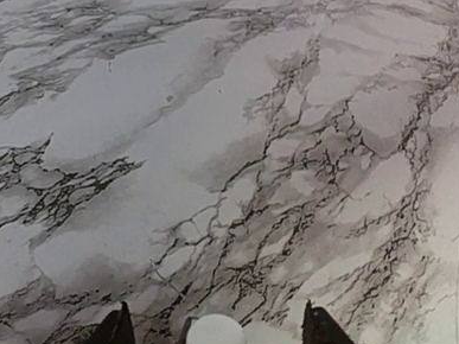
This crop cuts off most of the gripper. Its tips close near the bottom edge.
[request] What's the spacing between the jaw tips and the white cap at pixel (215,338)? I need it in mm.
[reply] 3 millimeters
